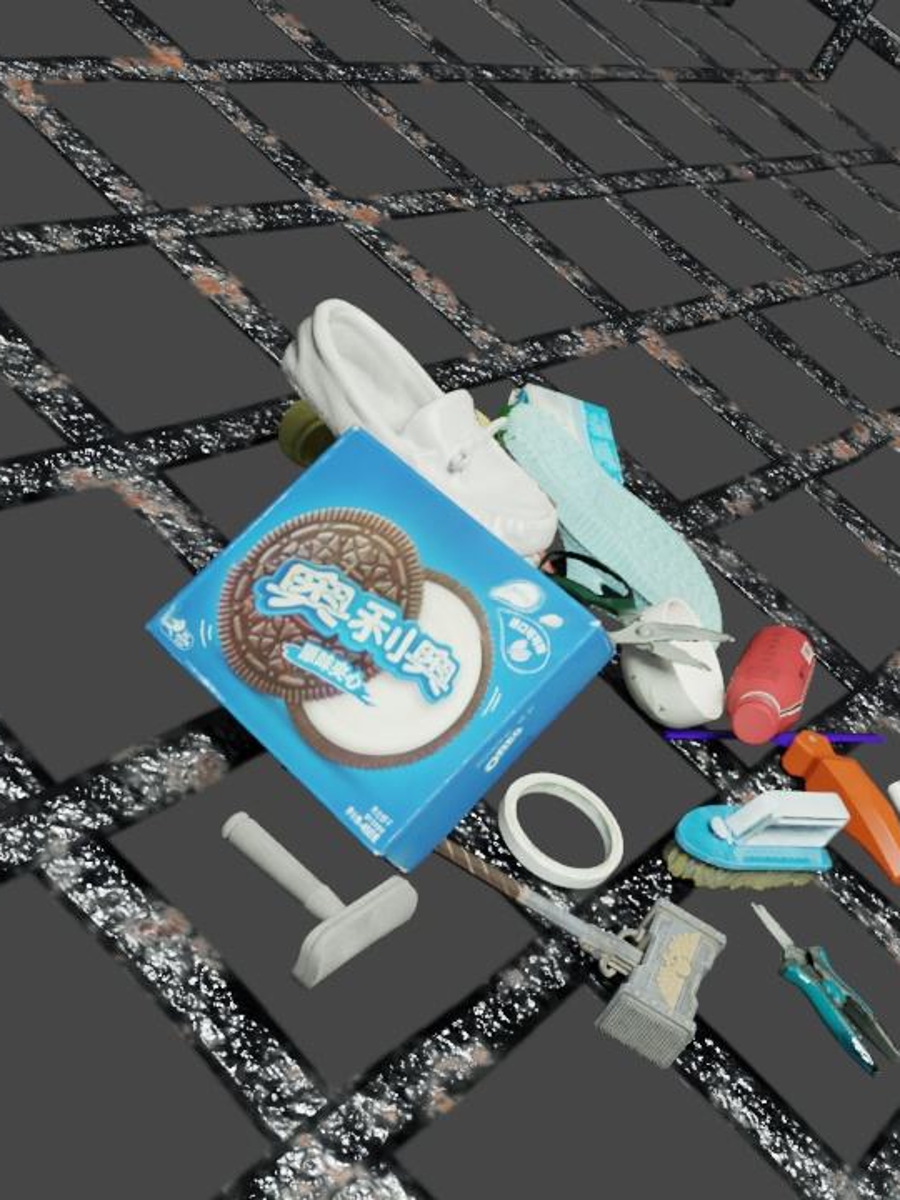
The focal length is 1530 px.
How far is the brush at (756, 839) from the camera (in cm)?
112.7
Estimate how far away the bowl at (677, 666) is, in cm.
122.4
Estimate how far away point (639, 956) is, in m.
0.973
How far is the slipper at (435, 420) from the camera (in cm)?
109.8
